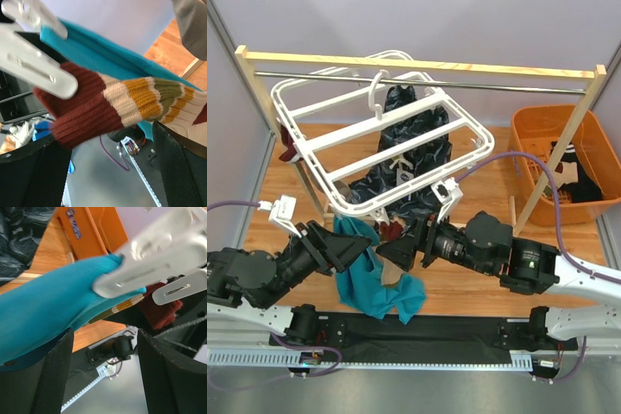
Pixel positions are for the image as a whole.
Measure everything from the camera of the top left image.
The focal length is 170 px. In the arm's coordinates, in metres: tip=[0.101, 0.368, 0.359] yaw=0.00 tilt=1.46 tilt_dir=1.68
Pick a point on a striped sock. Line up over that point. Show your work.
Striped sock: at (125, 101)
Where the gripper would land: (113, 125)
Gap right in the image ~ 0.033 m
Gap up in the image ~ 0.001 m
Image right, in the arm's axes = (cos(yaw), sin(yaw)) = (cos(0.00), sin(0.00)) = (1.000, 0.000)
Image up, in the arm's axes = (-sin(yaw), cos(yaw)) = (0.000, 1.000)
Move = gap right * image right + gap up * image up = 0.033 * (1.000, 0.000) + 0.001 * (0.000, 1.000) = (0.033, 0.001) m
New position = tip + move = (0.101, 0.368) + (0.033, 0.001) = (0.134, 0.369) m
Distance to move = sqrt(0.033**2 + 0.001**2) = 0.033 m
Lined up before moving (within 0.02 m)? 0.033 >= 0.02, so no
